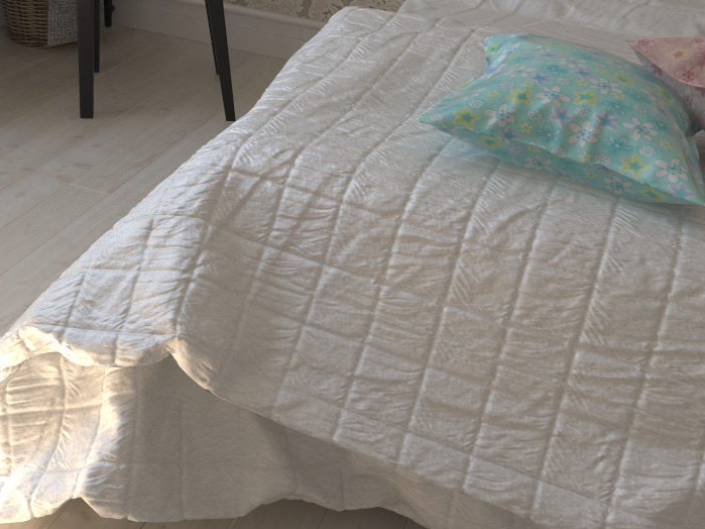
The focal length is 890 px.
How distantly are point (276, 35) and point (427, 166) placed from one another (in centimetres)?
194

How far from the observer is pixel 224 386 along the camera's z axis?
1.11m

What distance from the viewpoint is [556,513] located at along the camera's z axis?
3.56 ft

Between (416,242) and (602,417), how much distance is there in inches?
11.7

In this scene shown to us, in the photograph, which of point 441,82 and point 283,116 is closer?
point 283,116

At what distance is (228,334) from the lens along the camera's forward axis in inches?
43.7

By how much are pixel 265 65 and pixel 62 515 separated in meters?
1.97

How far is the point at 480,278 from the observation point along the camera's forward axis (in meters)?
1.11

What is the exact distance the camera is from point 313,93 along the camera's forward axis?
1.35 metres

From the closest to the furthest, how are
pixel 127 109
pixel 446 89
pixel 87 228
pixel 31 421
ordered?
pixel 31 421 < pixel 446 89 < pixel 87 228 < pixel 127 109

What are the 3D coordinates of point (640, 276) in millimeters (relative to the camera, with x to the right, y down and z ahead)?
(336, 12, 1069)

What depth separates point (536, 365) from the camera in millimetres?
1104

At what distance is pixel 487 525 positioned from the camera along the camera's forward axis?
119 cm

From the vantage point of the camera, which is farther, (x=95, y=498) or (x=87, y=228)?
(x=87, y=228)

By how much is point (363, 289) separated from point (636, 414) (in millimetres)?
350

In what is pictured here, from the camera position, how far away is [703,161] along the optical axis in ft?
4.40

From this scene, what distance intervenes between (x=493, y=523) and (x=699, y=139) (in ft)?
2.21

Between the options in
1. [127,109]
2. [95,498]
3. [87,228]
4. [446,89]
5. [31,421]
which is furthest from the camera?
[127,109]

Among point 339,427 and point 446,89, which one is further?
point 446,89

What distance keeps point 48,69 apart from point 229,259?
1.85 meters

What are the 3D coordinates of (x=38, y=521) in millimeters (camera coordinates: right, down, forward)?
(-434, 352, 1263)

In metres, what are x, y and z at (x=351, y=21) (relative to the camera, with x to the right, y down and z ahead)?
(0.00, -0.45, 1.63)

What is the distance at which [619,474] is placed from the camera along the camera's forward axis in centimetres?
108
